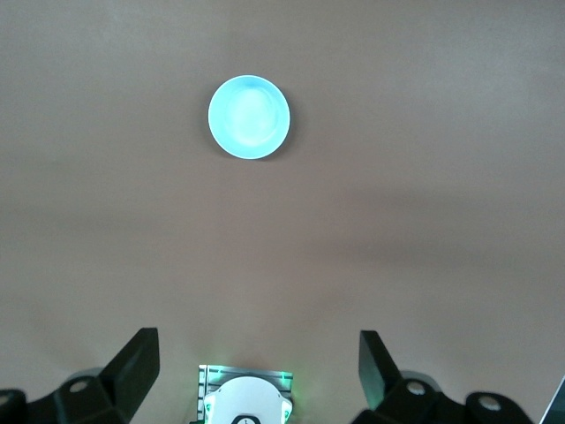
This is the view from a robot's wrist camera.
Give me the depth of the light blue bowl. No need to be exact.
Answer:
around 54 cm
6 cm wide hole, the light blue bowl pass or not
Answer:
no
